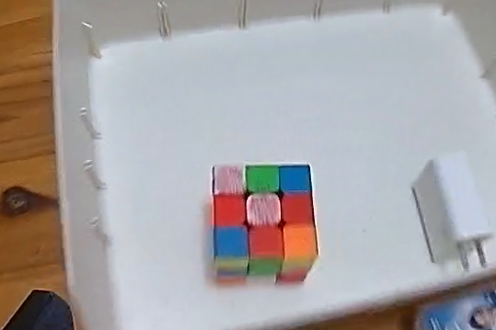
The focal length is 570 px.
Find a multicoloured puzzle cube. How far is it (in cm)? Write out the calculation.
Pixel: (265, 234)
Edges: (213, 224), (314, 223)
Span in pixels = sqrt((314 - 213)^2 + (224 - 223)^2) = 101 px
Actual span ≈ 5.2 cm
Distance = focal length * actual span / span in pixels = 570 * 5.2 / 101 = 29.3 cm
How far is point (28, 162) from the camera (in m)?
0.35
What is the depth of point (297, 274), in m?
0.31
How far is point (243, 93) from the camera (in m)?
0.39
